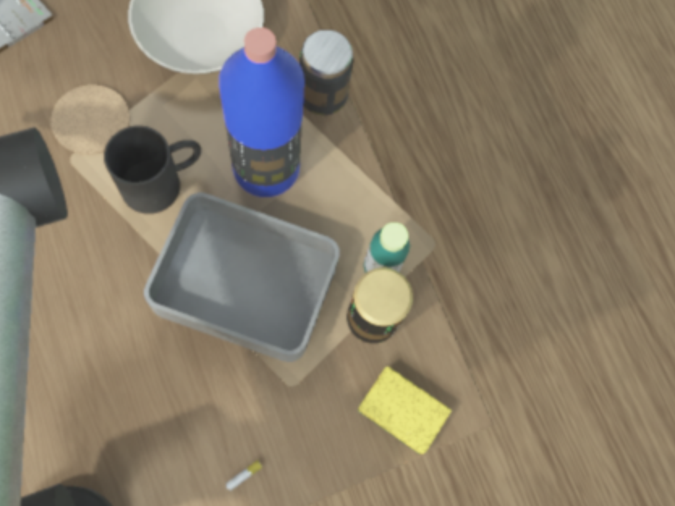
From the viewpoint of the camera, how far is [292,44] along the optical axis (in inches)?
44.30

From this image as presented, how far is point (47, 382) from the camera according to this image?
97.7 centimetres

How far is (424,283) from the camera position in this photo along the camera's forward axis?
40.91 inches

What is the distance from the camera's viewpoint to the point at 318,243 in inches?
39.81

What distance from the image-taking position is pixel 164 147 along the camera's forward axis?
39.09 inches

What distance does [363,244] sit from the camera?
1.05m

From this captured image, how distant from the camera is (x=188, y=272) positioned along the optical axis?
1.02m

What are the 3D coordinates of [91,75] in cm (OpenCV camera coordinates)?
(-32.7, -23.8, 109.2)

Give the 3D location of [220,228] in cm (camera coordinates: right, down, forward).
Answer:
(-14.7, -3.1, 103.8)

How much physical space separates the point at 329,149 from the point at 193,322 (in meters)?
0.29

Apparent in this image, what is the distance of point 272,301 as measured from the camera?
1.01 metres

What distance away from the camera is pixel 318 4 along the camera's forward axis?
2.09 meters

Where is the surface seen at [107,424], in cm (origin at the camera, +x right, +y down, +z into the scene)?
(-26.5, 19.8, 96.8)
